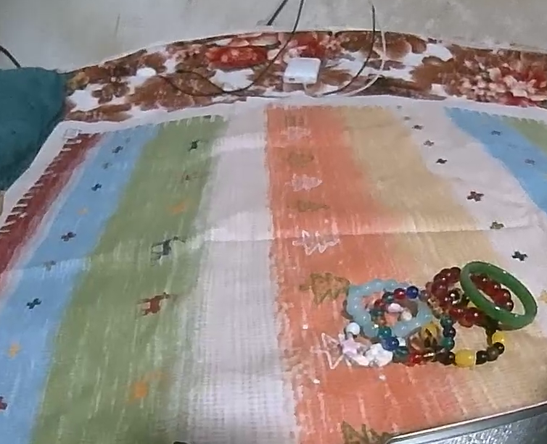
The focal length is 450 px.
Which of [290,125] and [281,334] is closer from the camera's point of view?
[281,334]

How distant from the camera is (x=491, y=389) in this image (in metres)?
0.25

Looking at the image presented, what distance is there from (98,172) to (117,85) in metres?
0.40

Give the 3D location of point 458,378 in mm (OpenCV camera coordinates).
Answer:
(122, 103, 265)

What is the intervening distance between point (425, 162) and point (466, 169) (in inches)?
2.14

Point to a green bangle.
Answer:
[499, 293]

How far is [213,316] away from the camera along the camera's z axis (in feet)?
1.10

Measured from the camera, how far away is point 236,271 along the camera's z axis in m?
0.38

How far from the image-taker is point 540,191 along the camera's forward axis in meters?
0.49

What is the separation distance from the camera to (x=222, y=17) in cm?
102.6

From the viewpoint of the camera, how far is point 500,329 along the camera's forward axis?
0.990ft

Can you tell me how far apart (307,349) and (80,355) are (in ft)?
0.58

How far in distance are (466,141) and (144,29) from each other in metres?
0.83

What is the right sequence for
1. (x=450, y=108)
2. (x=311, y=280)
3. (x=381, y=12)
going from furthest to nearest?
(x=381, y=12) → (x=450, y=108) → (x=311, y=280)

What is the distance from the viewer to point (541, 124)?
2.417ft

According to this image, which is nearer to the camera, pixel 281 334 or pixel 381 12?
pixel 281 334

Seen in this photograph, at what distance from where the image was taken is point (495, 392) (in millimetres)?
250

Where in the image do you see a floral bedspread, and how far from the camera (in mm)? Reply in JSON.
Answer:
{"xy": [484, 69], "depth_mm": 923}

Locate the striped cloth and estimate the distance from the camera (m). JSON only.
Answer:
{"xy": [159, 353], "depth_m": 0.307}

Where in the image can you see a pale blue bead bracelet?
(388, 310)

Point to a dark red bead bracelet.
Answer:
(453, 298)

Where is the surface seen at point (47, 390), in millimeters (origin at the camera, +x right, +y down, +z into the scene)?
(-174, 109, 285)
